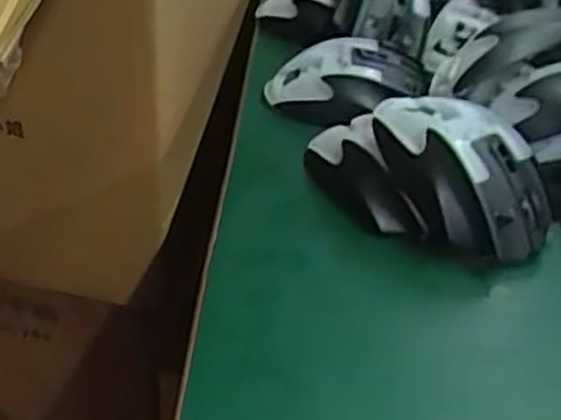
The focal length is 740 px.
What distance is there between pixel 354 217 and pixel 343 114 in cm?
8.6

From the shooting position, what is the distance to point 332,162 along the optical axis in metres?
0.438

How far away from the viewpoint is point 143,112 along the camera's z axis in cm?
48.5

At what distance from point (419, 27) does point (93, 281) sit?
33.0cm

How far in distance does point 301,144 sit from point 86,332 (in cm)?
34.8

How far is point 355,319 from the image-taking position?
36.4 cm

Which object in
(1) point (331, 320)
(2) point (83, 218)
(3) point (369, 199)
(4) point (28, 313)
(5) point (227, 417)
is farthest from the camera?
(4) point (28, 313)

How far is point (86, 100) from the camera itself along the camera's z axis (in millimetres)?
485

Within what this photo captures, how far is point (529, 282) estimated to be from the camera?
15.38 inches

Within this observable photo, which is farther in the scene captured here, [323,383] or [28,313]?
[28,313]

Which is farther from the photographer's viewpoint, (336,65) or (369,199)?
(336,65)

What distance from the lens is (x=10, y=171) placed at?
55.9 cm

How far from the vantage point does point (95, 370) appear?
78.4 cm

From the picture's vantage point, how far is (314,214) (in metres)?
0.422

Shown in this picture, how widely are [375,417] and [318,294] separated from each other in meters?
0.074

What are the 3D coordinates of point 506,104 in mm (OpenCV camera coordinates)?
(133, -63, 448)

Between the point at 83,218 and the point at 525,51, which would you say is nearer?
the point at 525,51

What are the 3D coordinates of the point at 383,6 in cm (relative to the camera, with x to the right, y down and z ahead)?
(7.2, -14.4, 52.7)

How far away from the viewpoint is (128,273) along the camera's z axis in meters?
0.611

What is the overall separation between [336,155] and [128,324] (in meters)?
0.331

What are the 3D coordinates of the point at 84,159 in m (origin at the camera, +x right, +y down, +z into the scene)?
(-0.142, -0.037, 0.530)

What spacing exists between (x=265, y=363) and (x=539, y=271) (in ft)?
0.511

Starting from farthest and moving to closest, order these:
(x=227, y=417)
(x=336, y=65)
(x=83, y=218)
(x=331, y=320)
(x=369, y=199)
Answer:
(x=83, y=218)
(x=336, y=65)
(x=369, y=199)
(x=331, y=320)
(x=227, y=417)
